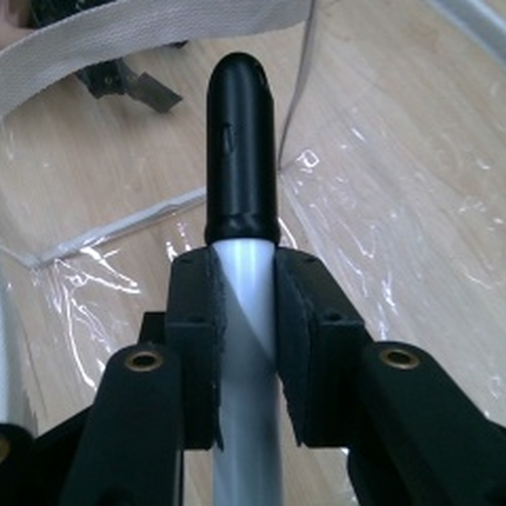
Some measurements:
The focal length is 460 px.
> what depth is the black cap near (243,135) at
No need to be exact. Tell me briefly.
Measured from the camera, the black cap near (243,135) is 12 centimeters away.
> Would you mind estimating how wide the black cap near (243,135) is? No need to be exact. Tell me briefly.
The black cap near (243,135) measures 2 centimeters across.
